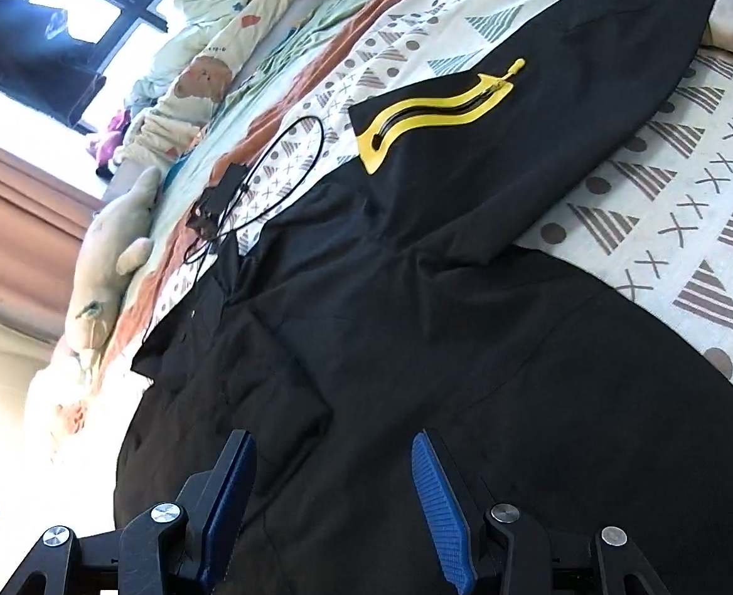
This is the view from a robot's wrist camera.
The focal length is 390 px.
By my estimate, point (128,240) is 974 millimeters from the camera.
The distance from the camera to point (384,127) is 296 millimeters.
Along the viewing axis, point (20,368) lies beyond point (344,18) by 335 millimeters.
